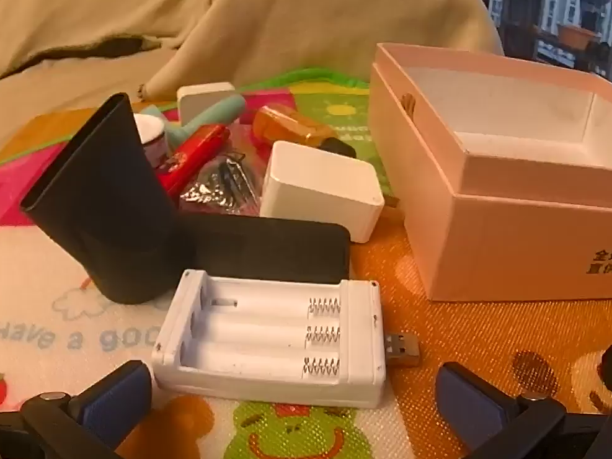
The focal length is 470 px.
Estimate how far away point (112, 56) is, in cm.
84.0
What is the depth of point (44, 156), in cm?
29.9
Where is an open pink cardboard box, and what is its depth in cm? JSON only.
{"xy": [594, 246], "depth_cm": 16.4}
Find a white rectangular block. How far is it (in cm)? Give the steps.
Position in the image: (321, 190)
Opposite edges: (265, 175), (382, 208)
Apparent size = √((382 − 265)² + (208 − 175)²) = 122 px
Actual size ≈ 5.4 cm
Depth = focal length × actual size / apparent size = 470 × 5.4 / 122 = 20.8 cm
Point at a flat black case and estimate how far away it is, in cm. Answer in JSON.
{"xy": [271, 246], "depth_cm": 19.6}
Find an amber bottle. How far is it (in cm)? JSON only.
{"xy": [290, 128], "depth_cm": 27.5}
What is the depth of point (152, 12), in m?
0.840
